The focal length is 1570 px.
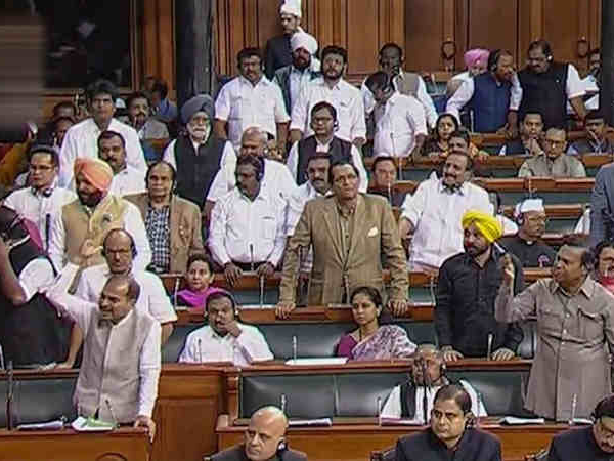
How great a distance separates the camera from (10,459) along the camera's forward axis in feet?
21.2

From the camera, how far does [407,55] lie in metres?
16.7

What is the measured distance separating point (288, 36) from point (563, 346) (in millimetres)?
6032

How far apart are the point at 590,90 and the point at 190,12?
4.12 metres

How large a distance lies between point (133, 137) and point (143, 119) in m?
1.94

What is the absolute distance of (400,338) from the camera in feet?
25.1

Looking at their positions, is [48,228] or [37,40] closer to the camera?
[37,40]

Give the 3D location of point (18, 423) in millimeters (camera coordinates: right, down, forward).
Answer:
(-1298, 869, 7075)

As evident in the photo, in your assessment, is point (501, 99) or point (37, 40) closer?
point (37, 40)

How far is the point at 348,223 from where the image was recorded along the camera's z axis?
27.0ft

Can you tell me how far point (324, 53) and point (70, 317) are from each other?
464cm

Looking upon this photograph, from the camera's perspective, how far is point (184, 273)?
8618mm

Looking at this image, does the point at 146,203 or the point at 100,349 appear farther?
the point at 146,203

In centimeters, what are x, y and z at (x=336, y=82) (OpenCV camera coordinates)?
(20, -104, 1099)

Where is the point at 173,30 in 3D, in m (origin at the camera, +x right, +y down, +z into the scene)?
(-1.27, -1.91, 14.98)

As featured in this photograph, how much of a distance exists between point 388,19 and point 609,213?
24.9ft

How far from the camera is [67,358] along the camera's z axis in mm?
7360

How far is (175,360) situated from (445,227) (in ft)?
5.88

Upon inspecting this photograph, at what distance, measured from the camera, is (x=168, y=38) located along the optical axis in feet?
49.3

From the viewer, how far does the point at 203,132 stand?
9.74m

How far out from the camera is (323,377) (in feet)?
24.0

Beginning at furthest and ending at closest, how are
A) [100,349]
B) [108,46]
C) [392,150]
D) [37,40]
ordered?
[108,46] → [392,150] → [100,349] → [37,40]

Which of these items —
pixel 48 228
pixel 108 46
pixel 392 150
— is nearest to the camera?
pixel 48 228
